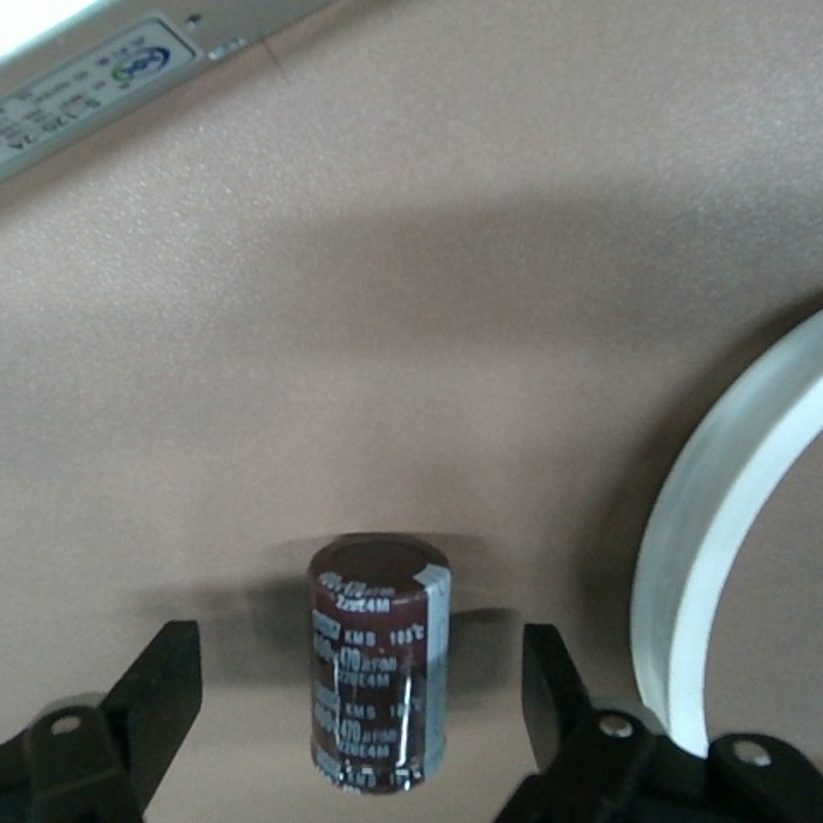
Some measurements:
What is the Euclidean distance from the gripper fingertips to the dark brown capacitor @ column 376, row 660?
roughly 39 millimetres
